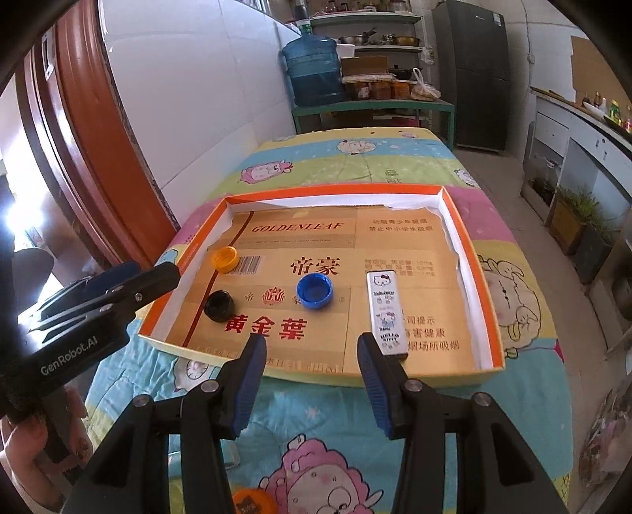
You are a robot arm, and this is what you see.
Q1. What's the camera's distance to the blue bottle cap? Measure in cm. Digits only.
A1. 21.6

Q2. teleop here, will the blue bottle cap fit between the pads at 5.2 cm open? Yes or no?
A2. Yes.

